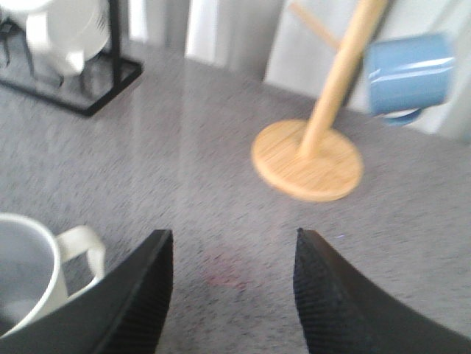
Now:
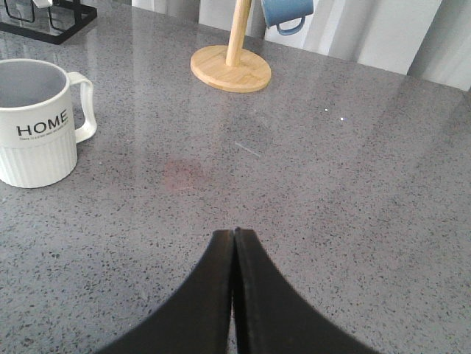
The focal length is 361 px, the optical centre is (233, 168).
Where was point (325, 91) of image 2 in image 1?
[438, 201]
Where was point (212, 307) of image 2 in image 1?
on the gripper
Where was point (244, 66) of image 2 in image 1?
[324, 156]
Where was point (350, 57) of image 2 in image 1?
[465, 135]
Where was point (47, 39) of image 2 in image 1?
[75, 110]
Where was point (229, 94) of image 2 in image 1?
[302, 204]
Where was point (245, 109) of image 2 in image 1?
[325, 234]
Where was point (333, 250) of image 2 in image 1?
out of view
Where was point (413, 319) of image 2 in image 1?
out of view
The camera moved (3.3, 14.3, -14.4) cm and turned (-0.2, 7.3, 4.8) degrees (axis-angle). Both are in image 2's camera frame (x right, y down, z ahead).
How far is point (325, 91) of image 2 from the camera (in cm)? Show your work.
Match in image 1: (438, 201)
Lens distortion: small
Without the rotation = (438, 201) rotated by (0.2, -7.3, -4.8) degrees = (383, 183)
Shift in y = 183 - 91 = 92 px
Pixels from centre = 183 - 168 = 15 px
Depth = (focal length * move down - pixels from centre * move ahead) / shift = (361 * 14.3 - 15 * (-14.4)) / 92 = (5162.3 - (-216)) / 92 = 5378.3 / 92 = 58.5 cm
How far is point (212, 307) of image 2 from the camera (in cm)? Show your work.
Match in image 1: it moves with the camera, so can't triangulate
Depth by eye ≈ 7.1 cm
